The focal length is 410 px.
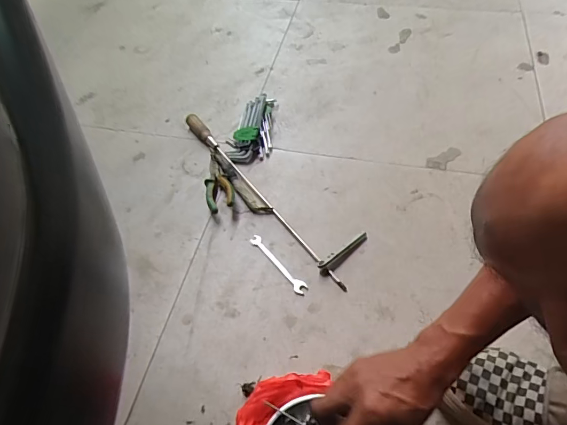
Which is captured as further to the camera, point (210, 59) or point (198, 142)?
point (210, 59)

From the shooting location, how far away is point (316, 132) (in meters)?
0.832

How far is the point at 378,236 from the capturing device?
677 mm

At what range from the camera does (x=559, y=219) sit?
198mm

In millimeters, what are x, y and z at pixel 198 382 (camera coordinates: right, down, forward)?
(-117, 236, 563)

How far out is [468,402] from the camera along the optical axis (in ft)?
1.602

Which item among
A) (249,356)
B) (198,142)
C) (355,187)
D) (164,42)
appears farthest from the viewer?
(164,42)

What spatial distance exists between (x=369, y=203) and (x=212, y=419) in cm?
42.4

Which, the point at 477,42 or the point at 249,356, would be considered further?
the point at 477,42

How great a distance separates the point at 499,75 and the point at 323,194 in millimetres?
511

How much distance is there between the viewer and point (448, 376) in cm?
41.2

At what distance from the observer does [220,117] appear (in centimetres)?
88.4

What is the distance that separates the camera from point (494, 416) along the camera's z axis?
475 millimetres

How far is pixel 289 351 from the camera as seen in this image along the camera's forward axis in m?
0.576

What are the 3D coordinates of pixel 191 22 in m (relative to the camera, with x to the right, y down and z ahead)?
(-0.255, -0.527, 1.122)

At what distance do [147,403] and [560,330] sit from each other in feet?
1.640

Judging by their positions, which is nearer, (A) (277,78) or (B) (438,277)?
(B) (438,277)

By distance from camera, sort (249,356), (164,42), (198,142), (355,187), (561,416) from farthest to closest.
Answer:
(164,42) > (198,142) > (355,187) > (249,356) > (561,416)

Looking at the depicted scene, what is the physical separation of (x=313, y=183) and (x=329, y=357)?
321 millimetres

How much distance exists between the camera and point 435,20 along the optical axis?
1.027 m

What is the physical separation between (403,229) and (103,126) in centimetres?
66.1

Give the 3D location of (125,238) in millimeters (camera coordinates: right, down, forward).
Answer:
(-266, 44, 685)

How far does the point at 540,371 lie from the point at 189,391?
45.4 centimetres
